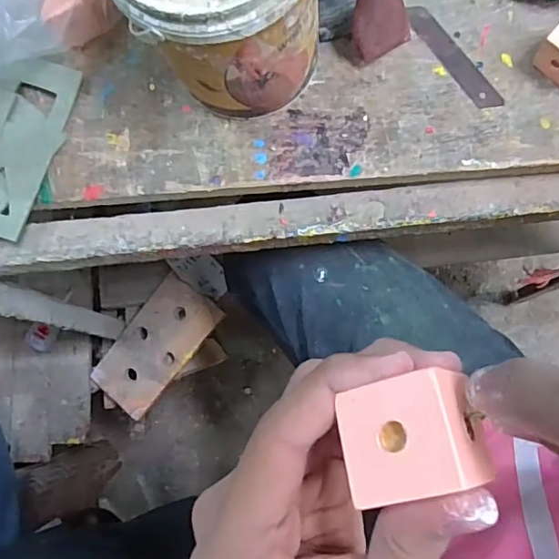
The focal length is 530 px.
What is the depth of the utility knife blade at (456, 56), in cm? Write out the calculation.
Endpoints: (408, 7), (494, 108)
Physical size ≈ 9.7 cm
Size in the image = sqrt((494 - 408)^2 + (108 - 7)^2) = 133 px
Distance = focal length * physical size / size in the image = 530 * 9.7 / 133 = 38.7 cm
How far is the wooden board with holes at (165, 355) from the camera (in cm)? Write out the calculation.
Endpoints: (198, 294), (112, 403)
Physical size ≈ 18.0 cm
Size in the image = sqrt((198 - 112)^2 + (403 - 294)^2) = 139 px
Distance = focal length * physical size / size in the image = 530 * 18.0 / 139 = 68.6 cm
